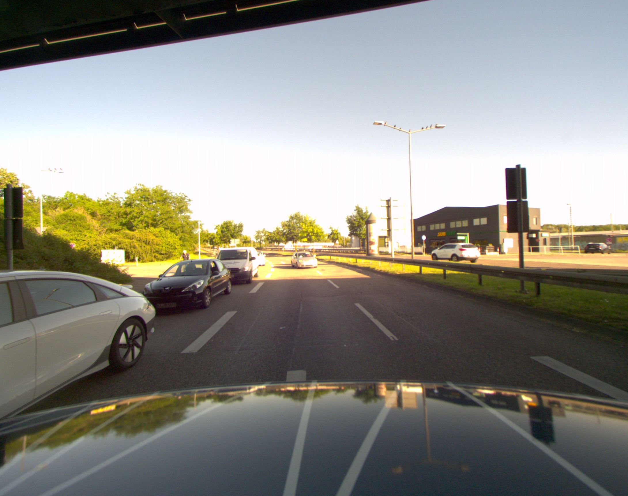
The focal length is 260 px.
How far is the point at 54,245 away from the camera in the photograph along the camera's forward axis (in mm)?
12592

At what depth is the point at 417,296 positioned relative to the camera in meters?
8.44

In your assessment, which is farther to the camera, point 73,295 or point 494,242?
point 494,242

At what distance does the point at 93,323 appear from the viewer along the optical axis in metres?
3.21

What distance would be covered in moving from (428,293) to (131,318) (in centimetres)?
831

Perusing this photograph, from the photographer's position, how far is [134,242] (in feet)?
128

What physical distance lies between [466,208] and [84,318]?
49521mm

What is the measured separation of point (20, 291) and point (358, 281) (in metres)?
11.3

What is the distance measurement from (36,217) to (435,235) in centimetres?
6826

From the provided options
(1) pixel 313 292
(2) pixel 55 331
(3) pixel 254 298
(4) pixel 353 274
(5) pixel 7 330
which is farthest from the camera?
(4) pixel 353 274

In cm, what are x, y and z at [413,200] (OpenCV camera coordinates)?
(698, -330, 1841)

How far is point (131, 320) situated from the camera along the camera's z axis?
3807mm

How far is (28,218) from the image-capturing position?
38939 mm

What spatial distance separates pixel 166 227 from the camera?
50.4 meters

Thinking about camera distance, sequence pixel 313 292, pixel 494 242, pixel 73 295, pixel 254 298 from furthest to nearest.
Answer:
pixel 494 242 > pixel 313 292 > pixel 254 298 > pixel 73 295

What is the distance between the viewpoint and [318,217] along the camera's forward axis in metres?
50.3

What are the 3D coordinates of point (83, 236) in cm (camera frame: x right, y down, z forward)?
(-3595, -180, 4107)

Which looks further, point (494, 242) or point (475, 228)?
point (475, 228)

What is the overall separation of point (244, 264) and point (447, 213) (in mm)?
43795

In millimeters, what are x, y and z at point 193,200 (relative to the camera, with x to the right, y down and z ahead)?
(-25585, -10175, 56224)

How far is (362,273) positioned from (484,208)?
34.4m

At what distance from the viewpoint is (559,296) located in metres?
7.04

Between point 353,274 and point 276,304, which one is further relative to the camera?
point 353,274
